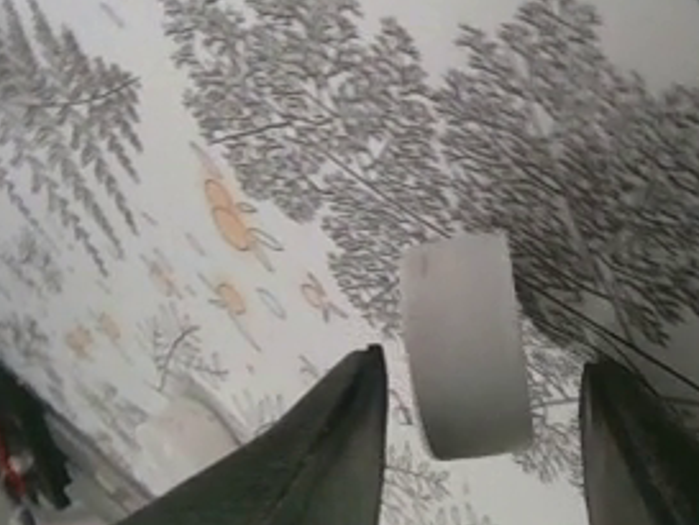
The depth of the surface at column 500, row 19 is 124 millimetres.
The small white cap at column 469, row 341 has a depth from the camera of 134 millimetres.
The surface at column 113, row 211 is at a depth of 257 millimetres.
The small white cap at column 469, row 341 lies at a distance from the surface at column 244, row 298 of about 100 millimetres.
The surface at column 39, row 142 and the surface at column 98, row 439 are 156 millimetres apart.
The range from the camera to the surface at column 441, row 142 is 145 millimetres.
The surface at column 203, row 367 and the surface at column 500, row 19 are 165 millimetres apart.
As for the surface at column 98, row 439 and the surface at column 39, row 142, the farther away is the surface at column 98, row 439.
